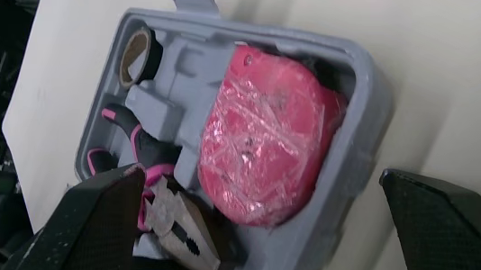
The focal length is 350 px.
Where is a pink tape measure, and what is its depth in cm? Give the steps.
Position in the image: (265, 142)
Endpoints: (233, 221), (297, 62)
Apparent span = √((297 − 233)² + (221 − 62)²) = 171 px
Physical span ≈ 5.7 cm
Distance = focal length × physical span / apparent span = 350 × 5.7 / 171 = 11.7 cm
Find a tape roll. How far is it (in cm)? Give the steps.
Position in the image: (135, 51)
Endpoints: (132, 86), (151, 29)
Apparent span = √((151 − 132)² + (86 − 29)²) = 60 px
Physical span ≈ 3.7 cm
Distance = focal length × physical span / apparent span = 350 × 3.7 / 60 = 21.6 cm
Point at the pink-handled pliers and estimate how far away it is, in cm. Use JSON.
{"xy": [179, 226], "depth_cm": 14.9}
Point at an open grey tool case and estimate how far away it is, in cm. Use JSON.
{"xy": [366, 91], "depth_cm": 9.5}
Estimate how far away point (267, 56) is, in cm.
12.2
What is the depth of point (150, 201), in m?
0.174
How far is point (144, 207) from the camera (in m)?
0.176
